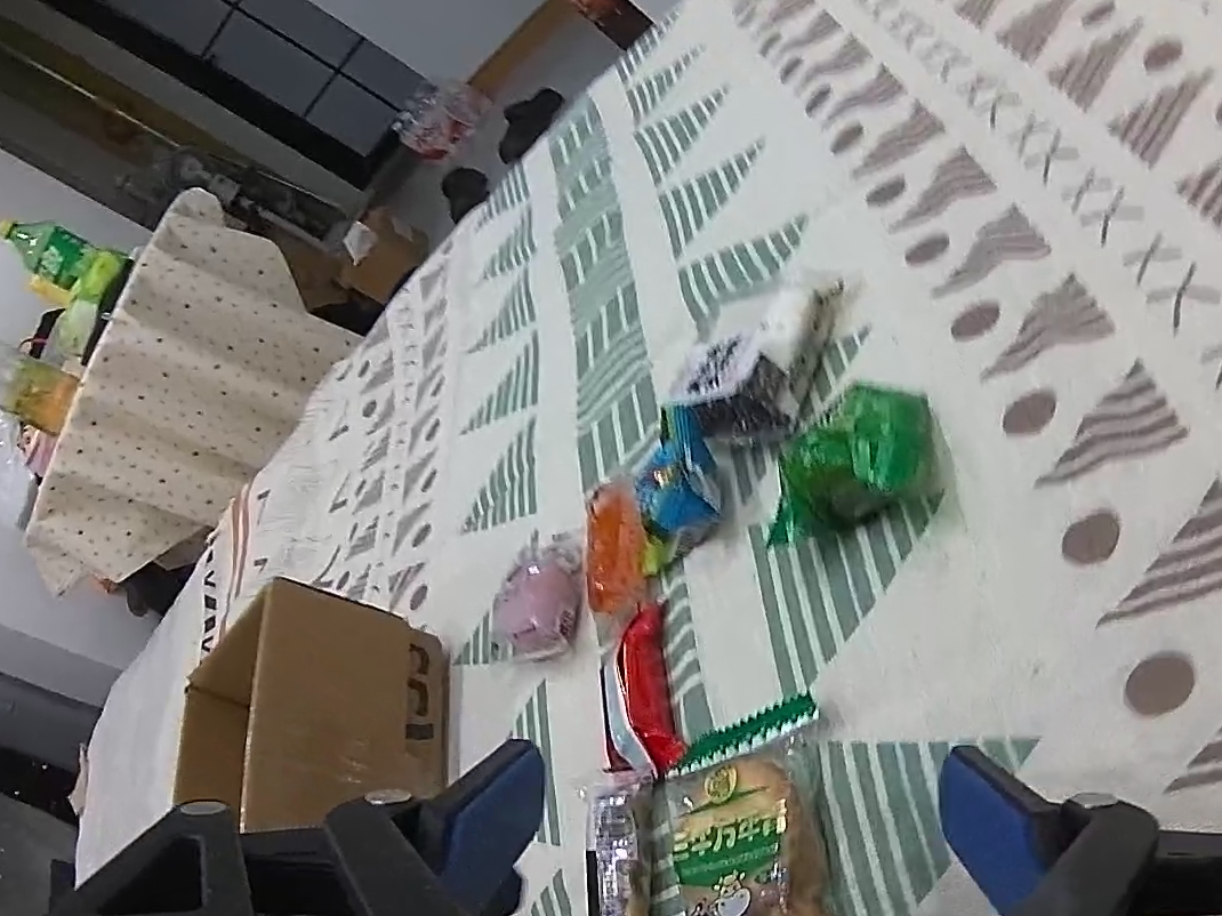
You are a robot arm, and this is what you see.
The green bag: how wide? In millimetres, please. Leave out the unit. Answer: 48
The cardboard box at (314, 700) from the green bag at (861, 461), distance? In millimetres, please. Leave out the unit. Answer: 254
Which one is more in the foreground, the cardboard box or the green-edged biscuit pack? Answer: green-edged biscuit pack
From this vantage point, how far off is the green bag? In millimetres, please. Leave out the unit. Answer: 239
